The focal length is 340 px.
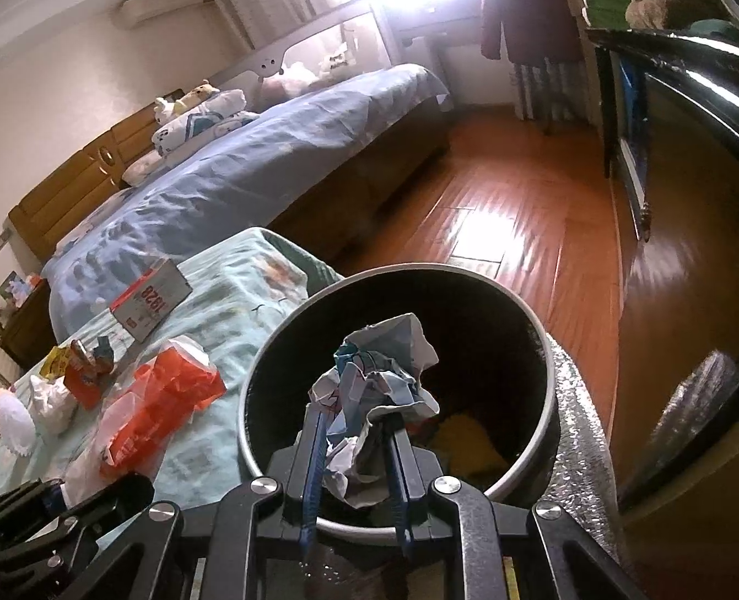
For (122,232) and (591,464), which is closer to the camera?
(591,464)

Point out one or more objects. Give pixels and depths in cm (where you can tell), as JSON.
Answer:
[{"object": "crumpled paper wad", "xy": [377, 380], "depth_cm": 12.4}, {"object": "round bin", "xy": [545, 352], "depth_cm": 17.2}, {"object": "orange-and-clear plastic bag", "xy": [162, 402]}]

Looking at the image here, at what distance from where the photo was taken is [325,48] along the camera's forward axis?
1.616 meters

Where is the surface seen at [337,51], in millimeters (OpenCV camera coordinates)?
(-156, -1436, 1560)

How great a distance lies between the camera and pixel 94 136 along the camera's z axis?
5.776ft

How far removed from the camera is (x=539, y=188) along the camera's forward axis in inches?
46.44

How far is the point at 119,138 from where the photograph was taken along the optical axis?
189.9cm

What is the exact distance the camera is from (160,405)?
0.133 meters

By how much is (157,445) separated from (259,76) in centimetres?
249.9

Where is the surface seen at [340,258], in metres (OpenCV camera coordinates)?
(-0.098, -0.144, 1.173)

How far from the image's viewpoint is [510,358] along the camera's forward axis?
22.3 cm

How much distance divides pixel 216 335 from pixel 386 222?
109.9 cm

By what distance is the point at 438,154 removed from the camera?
167.8 centimetres

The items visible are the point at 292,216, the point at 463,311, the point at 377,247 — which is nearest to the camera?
the point at 463,311

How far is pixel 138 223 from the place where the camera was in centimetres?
59.1

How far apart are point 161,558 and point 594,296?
3.037 ft

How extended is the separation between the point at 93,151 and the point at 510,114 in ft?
9.929

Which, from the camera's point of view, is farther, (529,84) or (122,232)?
(529,84)
